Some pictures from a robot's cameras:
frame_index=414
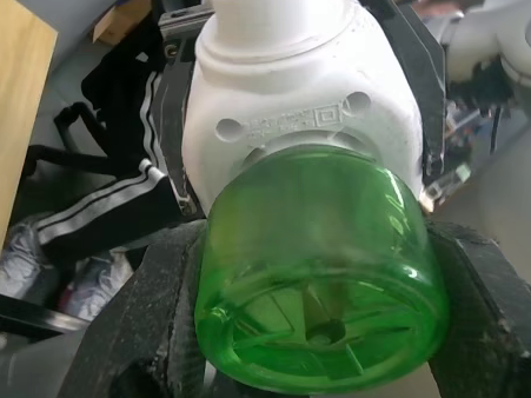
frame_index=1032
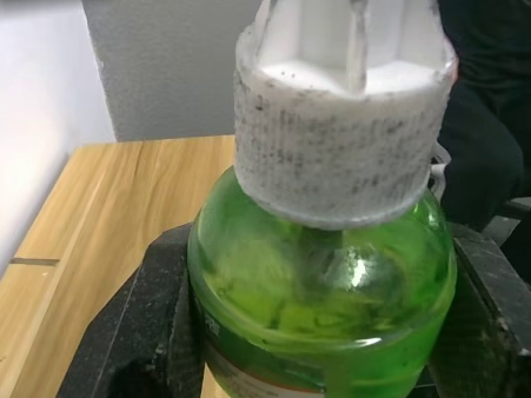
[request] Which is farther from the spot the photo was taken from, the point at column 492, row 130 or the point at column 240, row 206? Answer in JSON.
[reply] {"answer": "point at column 492, row 130"}
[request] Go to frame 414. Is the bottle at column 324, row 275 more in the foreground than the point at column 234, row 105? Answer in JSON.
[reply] {"answer": true}
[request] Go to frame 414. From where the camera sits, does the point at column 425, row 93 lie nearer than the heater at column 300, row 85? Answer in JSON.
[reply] {"answer": false}
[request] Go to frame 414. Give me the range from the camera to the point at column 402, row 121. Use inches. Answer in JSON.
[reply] {"answer_in": 3.8}
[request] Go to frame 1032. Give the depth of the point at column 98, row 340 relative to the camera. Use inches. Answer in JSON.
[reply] {"answer_in": 2.4}
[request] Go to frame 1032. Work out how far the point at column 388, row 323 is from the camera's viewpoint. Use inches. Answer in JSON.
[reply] {"answer_in": 2.4}
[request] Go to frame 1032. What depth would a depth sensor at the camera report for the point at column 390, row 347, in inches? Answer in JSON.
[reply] {"answer_in": 2.5}
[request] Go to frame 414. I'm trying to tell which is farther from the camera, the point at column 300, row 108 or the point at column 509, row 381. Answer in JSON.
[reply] {"answer": "point at column 300, row 108"}
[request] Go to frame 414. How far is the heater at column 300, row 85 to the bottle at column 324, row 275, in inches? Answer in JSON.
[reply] {"answer_in": 1.6}
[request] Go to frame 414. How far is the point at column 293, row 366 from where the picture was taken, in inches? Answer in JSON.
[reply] {"answer_in": 3.2}
